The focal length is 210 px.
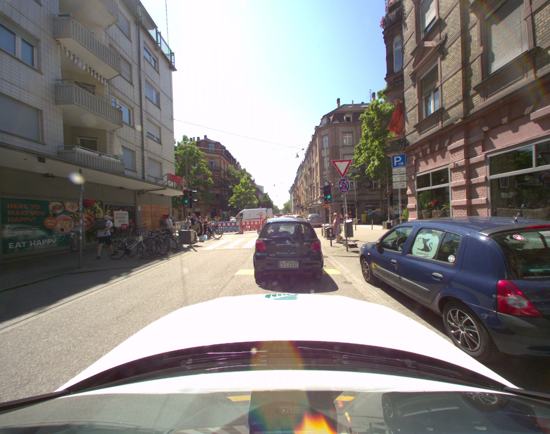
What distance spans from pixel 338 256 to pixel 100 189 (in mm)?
12664

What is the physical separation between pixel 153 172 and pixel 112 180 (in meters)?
5.01

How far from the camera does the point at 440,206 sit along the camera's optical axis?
855 centimetres

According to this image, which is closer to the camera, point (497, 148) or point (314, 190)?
point (497, 148)

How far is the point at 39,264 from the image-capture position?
7.13 meters

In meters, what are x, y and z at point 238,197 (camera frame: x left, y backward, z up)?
(8.53, -43.08, 3.73)

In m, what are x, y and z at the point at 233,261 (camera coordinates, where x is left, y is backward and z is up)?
(1.55, -7.08, -1.56)

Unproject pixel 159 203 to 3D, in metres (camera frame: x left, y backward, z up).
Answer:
(9.51, -16.42, 0.95)

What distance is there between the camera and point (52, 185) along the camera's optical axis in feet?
28.7

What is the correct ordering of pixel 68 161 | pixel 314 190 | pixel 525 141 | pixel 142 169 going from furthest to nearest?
1. pixel 314 190
2. pixel 142 169
3. pixel 68 161
4. pixel 525 141

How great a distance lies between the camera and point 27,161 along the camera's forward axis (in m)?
6.93

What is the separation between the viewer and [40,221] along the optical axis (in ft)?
27.3

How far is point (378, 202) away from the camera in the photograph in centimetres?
3263

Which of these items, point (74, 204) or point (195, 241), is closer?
point (74, 204)

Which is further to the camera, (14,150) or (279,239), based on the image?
(14,150)

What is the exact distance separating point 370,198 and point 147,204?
98.3 feet

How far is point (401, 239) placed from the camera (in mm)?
3416

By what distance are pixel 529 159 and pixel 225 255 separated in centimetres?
1312

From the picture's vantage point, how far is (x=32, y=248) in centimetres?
799

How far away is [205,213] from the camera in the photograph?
4480 cm

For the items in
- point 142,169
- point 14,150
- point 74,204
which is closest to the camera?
point 14,150

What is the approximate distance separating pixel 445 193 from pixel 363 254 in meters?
5.99

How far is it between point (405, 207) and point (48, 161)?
15064mm
